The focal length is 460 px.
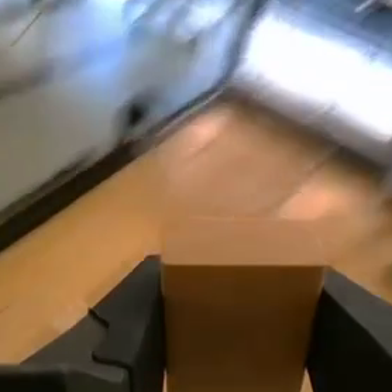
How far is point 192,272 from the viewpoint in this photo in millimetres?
84

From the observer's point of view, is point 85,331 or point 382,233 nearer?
point 85,331

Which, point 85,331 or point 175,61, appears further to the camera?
point 175,61

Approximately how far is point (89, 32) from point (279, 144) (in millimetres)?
2507

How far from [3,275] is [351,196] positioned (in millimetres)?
495

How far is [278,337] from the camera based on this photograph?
9.1cm

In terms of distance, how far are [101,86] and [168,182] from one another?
198.8 centimetres

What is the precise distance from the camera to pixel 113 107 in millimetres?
2332

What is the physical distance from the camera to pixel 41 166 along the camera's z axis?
188.4 centimetres

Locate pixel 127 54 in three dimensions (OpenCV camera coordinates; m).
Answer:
(-0.422, -0.872, 2.814)

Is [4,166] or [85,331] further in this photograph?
[4,166]

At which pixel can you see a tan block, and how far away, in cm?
(241, 277), 8.5 cm

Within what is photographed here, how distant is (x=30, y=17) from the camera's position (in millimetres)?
2896

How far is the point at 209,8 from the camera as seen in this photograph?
136.26 inches

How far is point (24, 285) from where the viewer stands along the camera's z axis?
451mm

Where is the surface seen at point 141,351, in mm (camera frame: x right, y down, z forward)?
(-8, 24, 69)

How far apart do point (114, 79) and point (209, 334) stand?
8.492 feet

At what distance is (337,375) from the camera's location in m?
0.080
